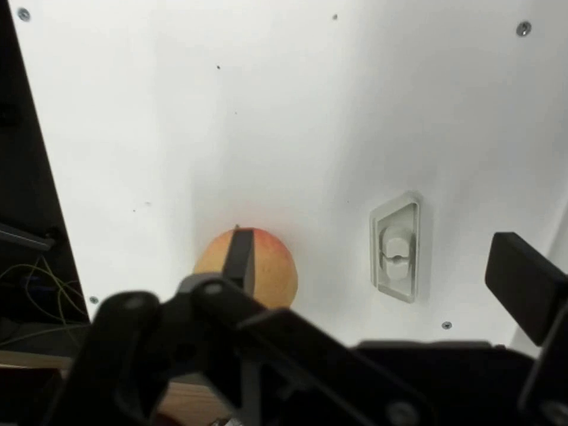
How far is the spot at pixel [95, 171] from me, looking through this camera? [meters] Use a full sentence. From where the picture was taken, the spot at pixel [95, 171] is about 0.311 m away.
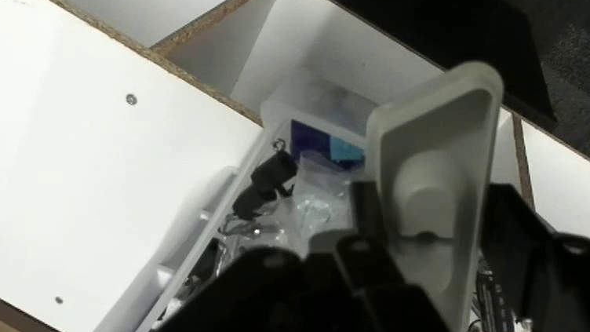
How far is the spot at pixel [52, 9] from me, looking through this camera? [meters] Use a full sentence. From where the picture was taken, the spot at pixel [52, 9] is about 0.373 m away.
